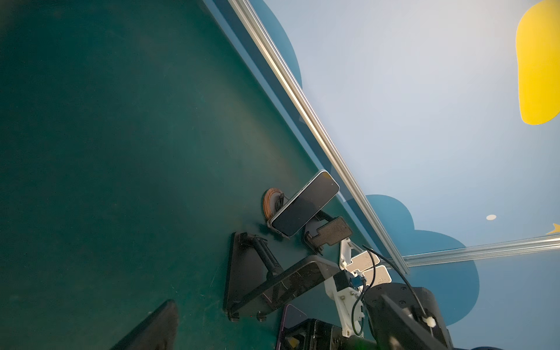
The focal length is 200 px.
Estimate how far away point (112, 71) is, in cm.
25.3
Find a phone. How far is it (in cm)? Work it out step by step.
Position in the image: (318, 192)
Endpoints: (276, 231), (332, 178)
Apparent size = √((332 - 276)² + (231 - 178)²) = 77 px
True size ≈ 14.6 cm
Depth = focal length × true size / apparent size = 200 × 14.6 / 77 = 37.9 cm
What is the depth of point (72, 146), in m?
0.201
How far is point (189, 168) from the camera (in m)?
0.295
